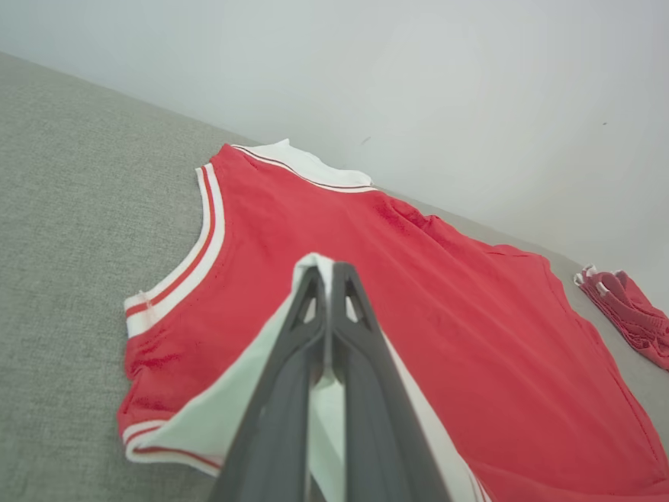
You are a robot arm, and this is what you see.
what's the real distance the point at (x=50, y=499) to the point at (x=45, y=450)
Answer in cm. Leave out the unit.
1.8
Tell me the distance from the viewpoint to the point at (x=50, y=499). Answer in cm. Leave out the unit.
12.1
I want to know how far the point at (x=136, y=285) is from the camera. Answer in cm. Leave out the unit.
19.2
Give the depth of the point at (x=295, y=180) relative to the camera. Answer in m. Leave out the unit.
0.343
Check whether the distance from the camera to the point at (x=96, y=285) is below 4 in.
No
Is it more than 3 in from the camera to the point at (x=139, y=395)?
Yes
